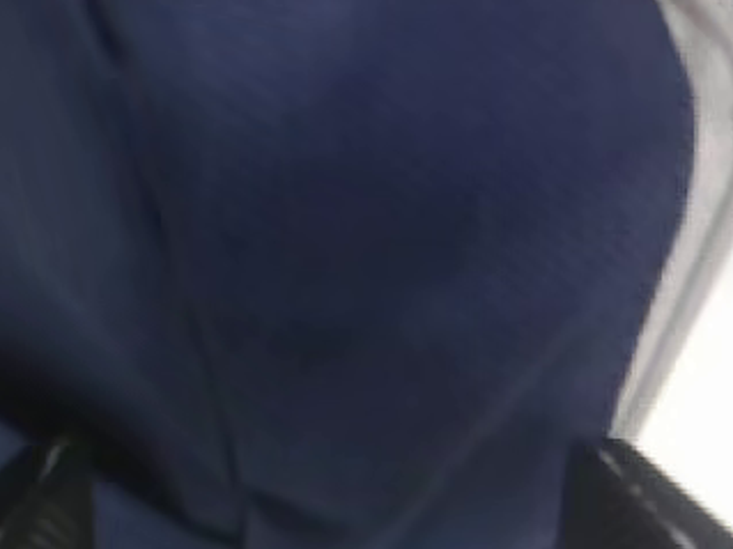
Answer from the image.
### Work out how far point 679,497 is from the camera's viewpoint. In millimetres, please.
105 mm

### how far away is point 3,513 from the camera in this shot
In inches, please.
3.8 in

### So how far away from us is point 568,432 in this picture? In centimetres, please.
12.0 cm

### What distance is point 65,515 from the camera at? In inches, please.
4.1 in

